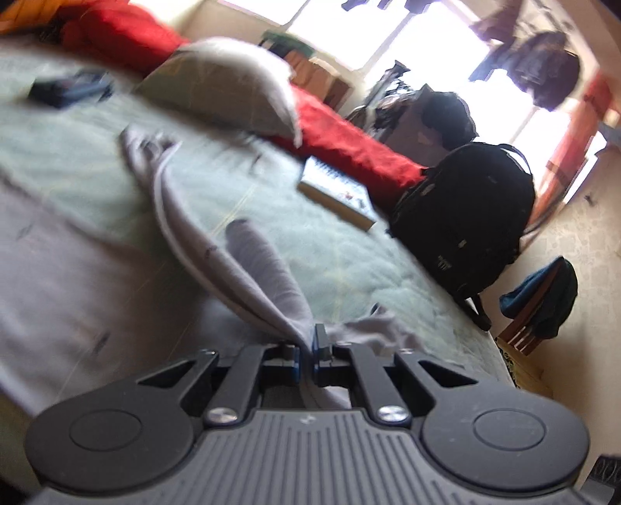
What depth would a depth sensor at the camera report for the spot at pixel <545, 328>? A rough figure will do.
I'd estimate 1.0m.
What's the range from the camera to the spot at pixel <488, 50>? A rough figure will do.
1.7m from the camera.
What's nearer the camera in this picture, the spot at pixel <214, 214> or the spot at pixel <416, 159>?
The closer one is the spot at pixel <214, 214>.
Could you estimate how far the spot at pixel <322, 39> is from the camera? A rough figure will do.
The spot at pixel <322, 39> sits about 1.9m away.
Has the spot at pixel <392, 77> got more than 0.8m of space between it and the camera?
yes
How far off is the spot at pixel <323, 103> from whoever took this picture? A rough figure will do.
It's 1.7m away.
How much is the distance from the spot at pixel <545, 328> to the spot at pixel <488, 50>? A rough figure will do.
Best guess: 2.3m.
